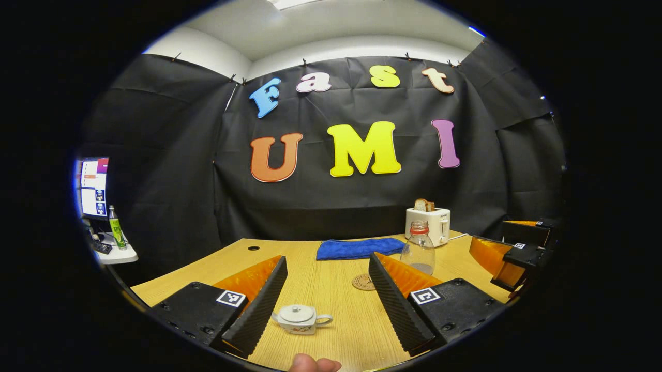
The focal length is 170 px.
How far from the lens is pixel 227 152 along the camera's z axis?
33.41 inches

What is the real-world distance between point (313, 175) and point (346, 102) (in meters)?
0.495

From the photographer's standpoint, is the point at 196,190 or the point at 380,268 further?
the point at 196,190

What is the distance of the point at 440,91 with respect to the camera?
0.679 metres

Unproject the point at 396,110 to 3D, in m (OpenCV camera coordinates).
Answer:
(0.364, -0.487, 0.740)

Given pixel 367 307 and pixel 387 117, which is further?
pixel 387 117

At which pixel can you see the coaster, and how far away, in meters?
(363,282), 0.358 meters

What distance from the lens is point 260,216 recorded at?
79.1 centimetres

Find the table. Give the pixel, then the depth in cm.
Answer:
[332,281], 38.2 cm

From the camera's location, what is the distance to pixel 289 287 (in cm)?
34.7

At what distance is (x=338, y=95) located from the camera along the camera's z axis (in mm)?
796

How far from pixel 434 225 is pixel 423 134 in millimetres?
524

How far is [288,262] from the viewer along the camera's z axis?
0.511 meters

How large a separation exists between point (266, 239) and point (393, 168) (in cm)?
76.2

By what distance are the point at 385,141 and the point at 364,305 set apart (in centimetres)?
74.8

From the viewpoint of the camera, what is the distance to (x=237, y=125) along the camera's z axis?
86.4cm

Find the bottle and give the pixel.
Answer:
(418, 249)

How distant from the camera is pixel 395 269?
10.7 centimetres

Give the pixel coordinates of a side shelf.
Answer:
(116, 253)

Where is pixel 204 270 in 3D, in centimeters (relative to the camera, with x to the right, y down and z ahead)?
(-40.2, 29.6, 35.2)

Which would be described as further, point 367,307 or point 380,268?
point 367,307

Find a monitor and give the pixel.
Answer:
(94, 187)

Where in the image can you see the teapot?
(299, 319)
